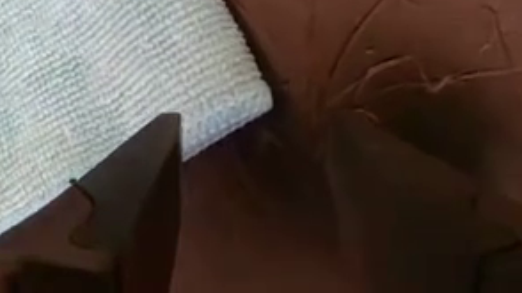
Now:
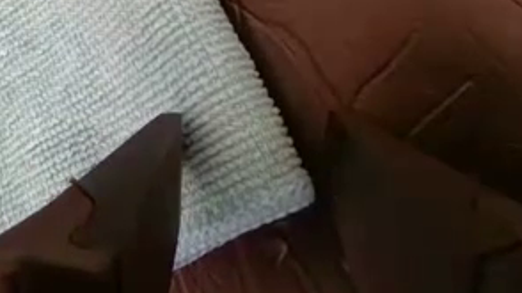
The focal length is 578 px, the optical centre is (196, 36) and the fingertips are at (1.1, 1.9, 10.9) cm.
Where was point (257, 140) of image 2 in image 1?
[223, 55]
